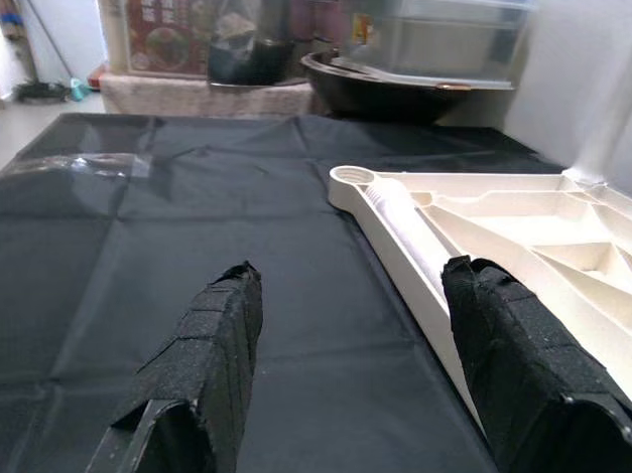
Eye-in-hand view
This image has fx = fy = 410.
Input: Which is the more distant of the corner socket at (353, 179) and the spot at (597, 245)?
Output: The corner socket at (353, 179).
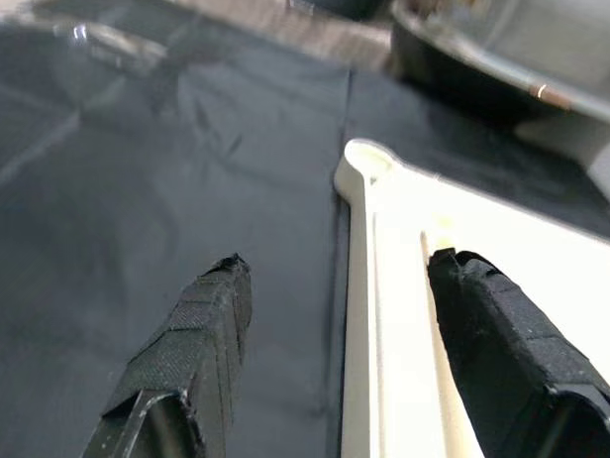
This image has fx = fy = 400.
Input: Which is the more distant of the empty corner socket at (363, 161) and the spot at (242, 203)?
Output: The empty corner socket at (363, 161).
